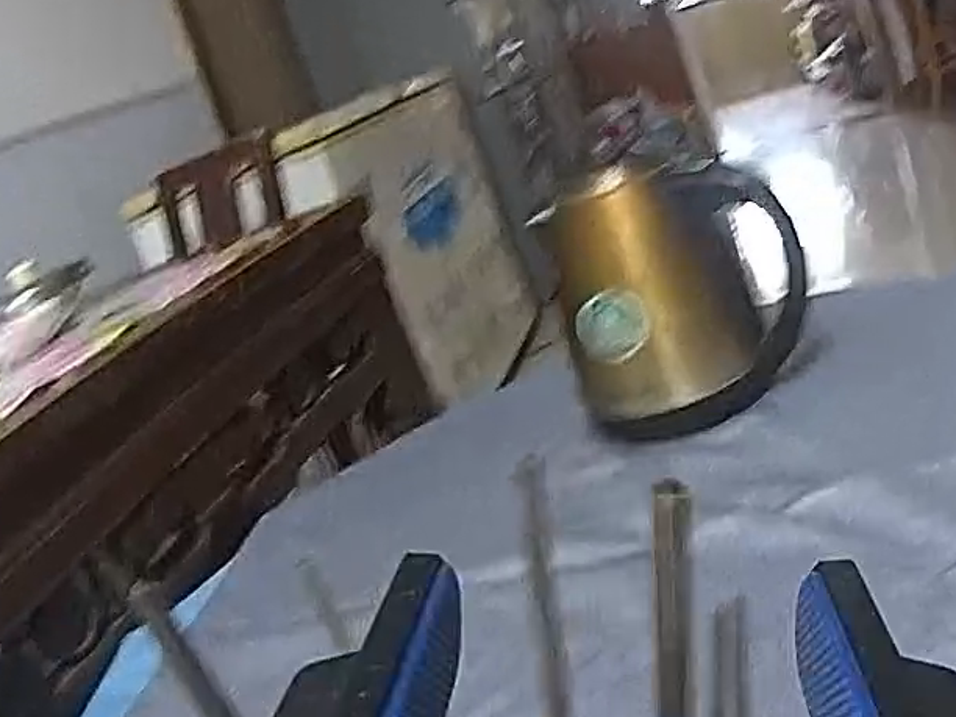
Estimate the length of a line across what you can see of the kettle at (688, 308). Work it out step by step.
Actual size: about 20.1 cm
Opposite edges: (651, 162), (717, 422)
Size in pixels = sqrt((717 - 651)^2 + (422 - 162)^2) = 268 px
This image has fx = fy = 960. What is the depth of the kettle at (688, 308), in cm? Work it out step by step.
Depth = focal length * actual size / size in pixels = 960 * 20.1 / 268 = 72.0 cm
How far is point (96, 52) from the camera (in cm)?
213.1
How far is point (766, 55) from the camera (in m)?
5.035
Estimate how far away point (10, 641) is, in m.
0.539
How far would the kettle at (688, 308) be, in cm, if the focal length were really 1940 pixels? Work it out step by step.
Depth = focal length * actual size / size in pixels = 1940 * 20.1 / 268 = 145.5 cm
